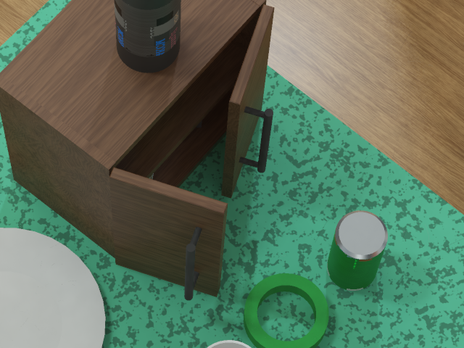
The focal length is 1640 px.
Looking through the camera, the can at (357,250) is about 6.7ft away.
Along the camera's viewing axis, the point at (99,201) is 6.6ft out.
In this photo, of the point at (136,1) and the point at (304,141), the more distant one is the point at (304,141).
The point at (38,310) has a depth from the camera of 6.9ft.
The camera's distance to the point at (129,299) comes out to 7.0ft.
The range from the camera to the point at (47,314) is 6.9ft.
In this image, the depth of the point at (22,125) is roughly 6.5ft.
